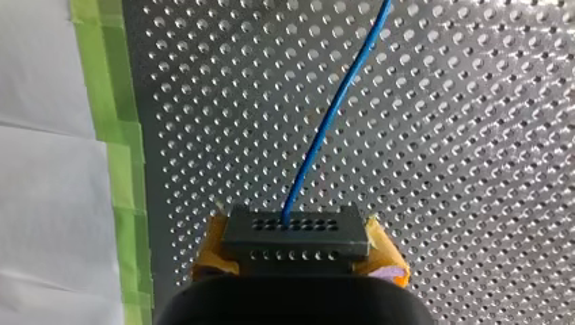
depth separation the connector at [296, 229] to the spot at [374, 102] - 0.257m
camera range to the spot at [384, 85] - 0.366m
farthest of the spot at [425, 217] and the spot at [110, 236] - The spot at [110, 236]
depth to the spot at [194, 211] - 0.459m
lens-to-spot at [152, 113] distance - 0.410m
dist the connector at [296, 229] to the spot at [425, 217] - 0.333m
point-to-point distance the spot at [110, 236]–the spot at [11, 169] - 0.135m
